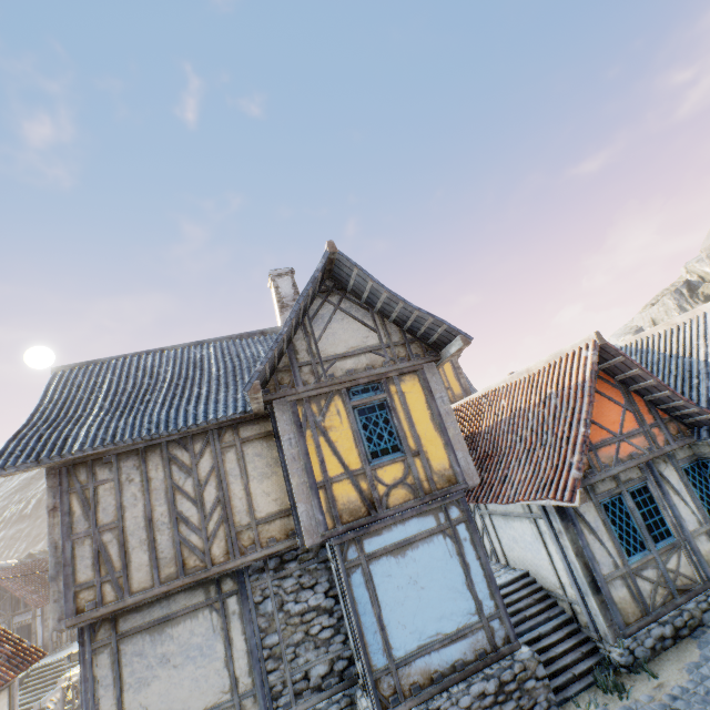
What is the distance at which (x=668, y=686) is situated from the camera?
6.29m

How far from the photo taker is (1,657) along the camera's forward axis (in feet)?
28.6

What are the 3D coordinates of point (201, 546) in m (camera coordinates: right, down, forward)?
(-3.16, 3.93, 7.30)

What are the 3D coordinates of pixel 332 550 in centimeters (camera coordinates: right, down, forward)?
(-45, 389, 705)

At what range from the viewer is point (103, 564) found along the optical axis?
22.6ft

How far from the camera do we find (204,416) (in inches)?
307

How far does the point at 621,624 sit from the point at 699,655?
1217 millimetres

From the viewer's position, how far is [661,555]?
26.3ft

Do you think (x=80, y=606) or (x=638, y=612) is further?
(x=638, y=612)

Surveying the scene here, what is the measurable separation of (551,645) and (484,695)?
2261 mm

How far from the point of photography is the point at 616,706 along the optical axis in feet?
20.4

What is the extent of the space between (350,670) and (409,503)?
374 centimetres

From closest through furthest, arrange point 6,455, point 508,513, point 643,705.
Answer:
point 643,705, point 6,455, point 508,513

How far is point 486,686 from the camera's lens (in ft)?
20.9

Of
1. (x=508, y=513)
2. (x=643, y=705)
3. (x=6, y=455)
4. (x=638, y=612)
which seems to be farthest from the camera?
(x=508, y=513)

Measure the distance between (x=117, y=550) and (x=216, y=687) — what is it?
3.34m

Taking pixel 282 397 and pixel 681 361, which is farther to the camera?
pixel 681 361

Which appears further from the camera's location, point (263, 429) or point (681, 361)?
point (681, 361)

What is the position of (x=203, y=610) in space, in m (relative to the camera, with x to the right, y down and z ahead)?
(-3.15, 5.33, 7.39)

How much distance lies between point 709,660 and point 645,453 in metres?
3.77

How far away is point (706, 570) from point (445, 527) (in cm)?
618

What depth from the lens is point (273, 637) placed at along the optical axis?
7469 millimetres

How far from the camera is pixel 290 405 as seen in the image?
7.77 metres
